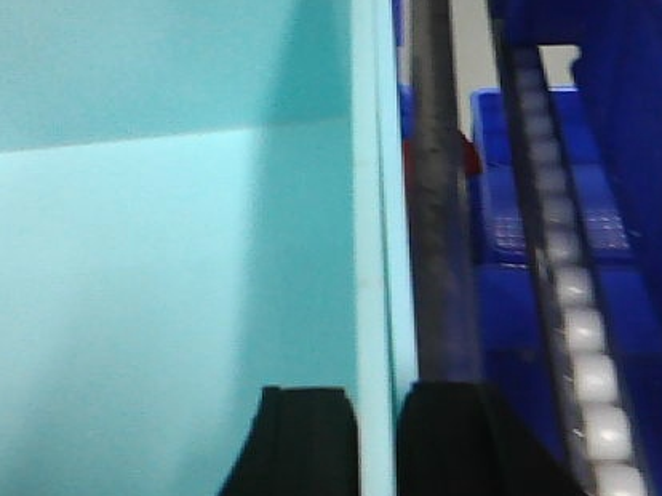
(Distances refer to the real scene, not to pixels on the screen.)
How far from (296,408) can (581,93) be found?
57.9 cm

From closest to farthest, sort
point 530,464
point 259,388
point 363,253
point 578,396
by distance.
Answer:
point 530,464, point 363,253, point 259,388, point 578,396

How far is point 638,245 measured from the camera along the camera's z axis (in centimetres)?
50.1

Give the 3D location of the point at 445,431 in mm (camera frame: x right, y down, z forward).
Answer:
(15, 25, 107)

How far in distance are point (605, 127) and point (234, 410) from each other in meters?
0.450

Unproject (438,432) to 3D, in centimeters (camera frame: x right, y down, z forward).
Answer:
(1.5, 2.5, 10.7)

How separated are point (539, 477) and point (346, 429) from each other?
0.026 m

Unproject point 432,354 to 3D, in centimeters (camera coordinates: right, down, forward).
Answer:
(5.5, 5.8, 42.6)

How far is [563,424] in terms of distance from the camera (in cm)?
43.9

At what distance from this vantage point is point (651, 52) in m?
0.460

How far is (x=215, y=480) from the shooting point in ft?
0.696

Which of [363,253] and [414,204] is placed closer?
[363,253]

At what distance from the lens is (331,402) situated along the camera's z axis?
0.359 feet

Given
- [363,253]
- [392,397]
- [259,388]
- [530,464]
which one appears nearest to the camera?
[530,464]

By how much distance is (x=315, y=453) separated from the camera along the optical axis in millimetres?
99

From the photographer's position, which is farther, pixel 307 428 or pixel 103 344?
pixel 103 344

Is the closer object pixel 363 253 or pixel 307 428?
pixel 307 428

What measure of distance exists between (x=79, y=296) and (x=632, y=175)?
403 millimetres

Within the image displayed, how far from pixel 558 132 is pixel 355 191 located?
50.4 cm

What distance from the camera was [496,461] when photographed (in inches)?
3.80

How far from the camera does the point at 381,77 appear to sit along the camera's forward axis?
0.573 feet

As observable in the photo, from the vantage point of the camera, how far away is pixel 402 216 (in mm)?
159

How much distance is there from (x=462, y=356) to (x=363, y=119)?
28.4 centimetres
